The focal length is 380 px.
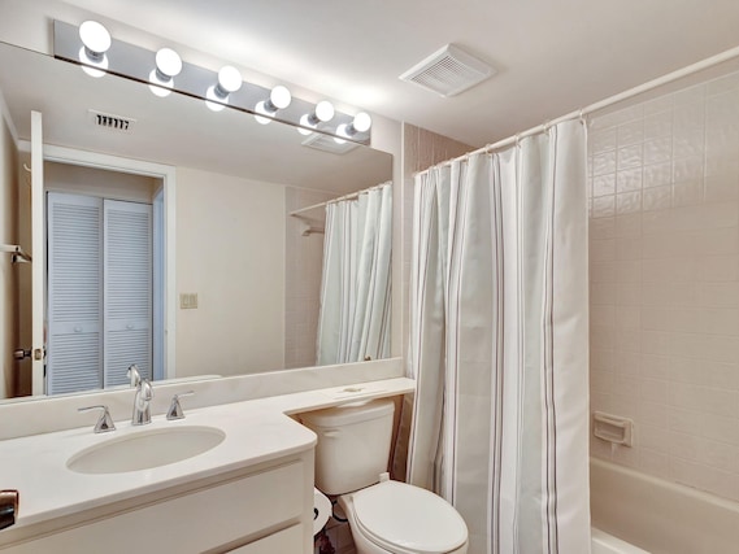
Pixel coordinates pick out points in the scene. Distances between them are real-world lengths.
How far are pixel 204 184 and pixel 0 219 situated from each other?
2.12 ft

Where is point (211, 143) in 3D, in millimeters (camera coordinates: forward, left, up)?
(1583, 670, 564)

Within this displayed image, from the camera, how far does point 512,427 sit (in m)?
1.53

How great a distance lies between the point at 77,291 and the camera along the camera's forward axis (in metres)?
1.29

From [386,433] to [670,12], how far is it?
1.93m

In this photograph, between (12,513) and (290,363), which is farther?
(290,363)

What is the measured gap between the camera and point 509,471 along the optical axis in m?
1.51

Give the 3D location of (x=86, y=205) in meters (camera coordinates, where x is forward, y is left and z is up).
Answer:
(1.32, 1.00, 0.25)

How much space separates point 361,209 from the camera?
203 centimetres

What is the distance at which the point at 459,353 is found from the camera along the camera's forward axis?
1667 mm

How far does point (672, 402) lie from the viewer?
173 cm

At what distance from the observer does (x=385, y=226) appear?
2.10 m

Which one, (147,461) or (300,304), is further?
(300,304)

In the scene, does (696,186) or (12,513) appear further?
(696,186)

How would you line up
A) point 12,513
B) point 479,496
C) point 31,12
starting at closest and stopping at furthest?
point 12,513
point 31,12
point 479,496

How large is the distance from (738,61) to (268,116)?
6.35 feet

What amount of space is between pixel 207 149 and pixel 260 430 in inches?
44.8

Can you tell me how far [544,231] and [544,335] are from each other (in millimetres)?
384

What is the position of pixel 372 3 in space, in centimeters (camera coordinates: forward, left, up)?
(126, -1, 91)

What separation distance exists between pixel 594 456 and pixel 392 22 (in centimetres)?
218

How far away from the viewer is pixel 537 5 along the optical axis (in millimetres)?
1276

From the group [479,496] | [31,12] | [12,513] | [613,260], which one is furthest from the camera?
[613,260]

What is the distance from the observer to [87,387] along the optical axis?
4.25 feet
